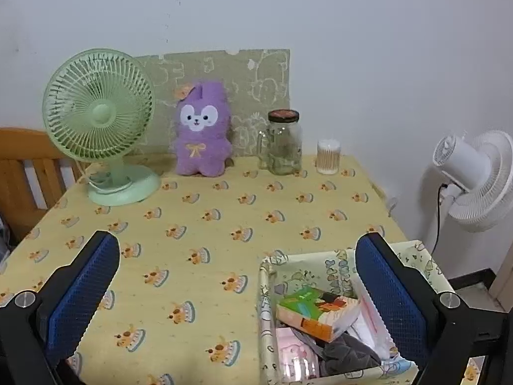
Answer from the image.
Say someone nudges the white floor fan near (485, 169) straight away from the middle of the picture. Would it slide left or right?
Right.

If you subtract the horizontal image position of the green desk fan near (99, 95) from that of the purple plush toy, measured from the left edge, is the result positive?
Yes.

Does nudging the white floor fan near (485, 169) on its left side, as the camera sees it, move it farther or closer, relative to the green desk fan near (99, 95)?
Farther.

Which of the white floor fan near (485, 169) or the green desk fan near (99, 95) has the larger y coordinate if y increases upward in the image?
The green desk fan.

